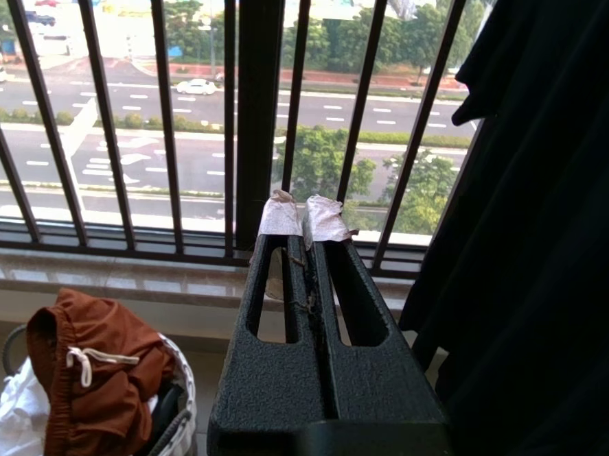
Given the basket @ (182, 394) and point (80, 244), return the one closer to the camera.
the basket @ (182, 394)
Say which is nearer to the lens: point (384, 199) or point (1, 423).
point (1, 423)
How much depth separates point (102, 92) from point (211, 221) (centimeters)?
~30.2cm
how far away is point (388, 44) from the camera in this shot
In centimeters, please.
~81.7cm
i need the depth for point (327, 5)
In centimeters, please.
~77.4cm
